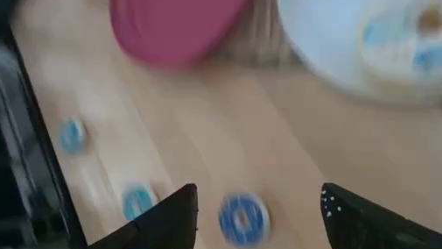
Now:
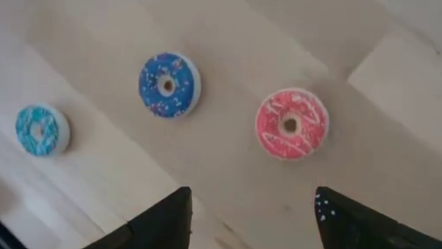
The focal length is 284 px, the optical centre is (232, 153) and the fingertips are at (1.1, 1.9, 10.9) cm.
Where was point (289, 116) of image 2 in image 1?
out of view
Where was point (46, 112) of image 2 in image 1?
[146, 194]
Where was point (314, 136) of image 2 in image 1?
out of view
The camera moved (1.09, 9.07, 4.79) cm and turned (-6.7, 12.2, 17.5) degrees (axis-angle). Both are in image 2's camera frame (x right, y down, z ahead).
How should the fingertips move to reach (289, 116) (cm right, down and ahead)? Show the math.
In image 1: out of view, so can't triangulate
Estimated depth ~ 18.8 cm
Right of the camera = (x - centre x) * depth / focal length = (289 - 232) * 18.8 / 284 = 3.8 cm
Down from the camera = (y - centre y) * depth / focal length = (116 - 153) * 18.8 / 284 = -2.4 cm
From the fingertips = (right, down, depth) - fingertips = (3.8, -2.4, 18.8) - (1.1, 1.9, 10.9) = (2.7, -4.3, 7.9) cm
Between the fingers? no
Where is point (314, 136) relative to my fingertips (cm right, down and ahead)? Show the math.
In image 1: out of view, so can't triangulate
Estimated depth ~ 18.3 cm
Right of the camera = (x - centre x) * depth / focal length = (314 - 232) * 18.3 / 284 = 5.3 cm
Down from the camera = (y - centre y) * depth / focal length = (136 - 153) * 18.3 / 284 = -1.1 cm
From the fingertips = (right, down, depth) - fingertips = (5.3, -1.1, 18.3) - (1.1, 1.9, 10.9) = (4.2, -3.0, 7.4) cm
Between the fingers? no
